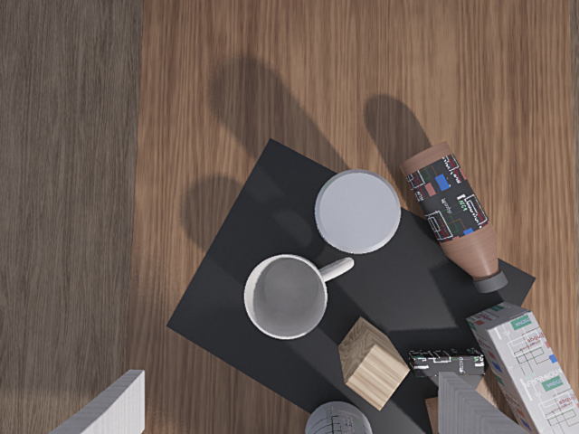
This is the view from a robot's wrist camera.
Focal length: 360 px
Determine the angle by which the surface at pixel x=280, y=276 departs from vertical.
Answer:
90°
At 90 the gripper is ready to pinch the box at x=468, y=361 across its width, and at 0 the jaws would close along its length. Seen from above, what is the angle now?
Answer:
4°
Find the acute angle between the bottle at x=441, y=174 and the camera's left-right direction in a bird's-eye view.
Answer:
64°
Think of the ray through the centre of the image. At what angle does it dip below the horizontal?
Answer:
84°
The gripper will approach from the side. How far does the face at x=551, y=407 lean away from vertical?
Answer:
90°
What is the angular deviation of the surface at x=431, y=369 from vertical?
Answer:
90°
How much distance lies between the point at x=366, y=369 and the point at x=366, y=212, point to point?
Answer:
5 inches
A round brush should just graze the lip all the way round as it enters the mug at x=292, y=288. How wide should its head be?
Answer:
3 inches
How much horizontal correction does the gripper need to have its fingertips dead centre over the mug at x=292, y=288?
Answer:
1 inch
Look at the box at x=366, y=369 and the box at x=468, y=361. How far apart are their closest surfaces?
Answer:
1 inch
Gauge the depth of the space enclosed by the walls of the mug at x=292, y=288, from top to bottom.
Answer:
3 inches
